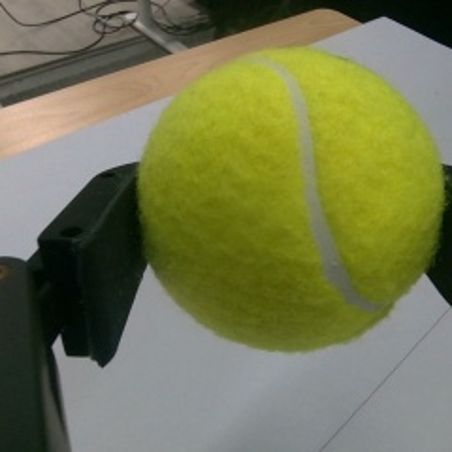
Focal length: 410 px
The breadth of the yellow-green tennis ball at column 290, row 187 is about 0.053 metres.
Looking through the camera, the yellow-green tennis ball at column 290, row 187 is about 0.059 metres away.
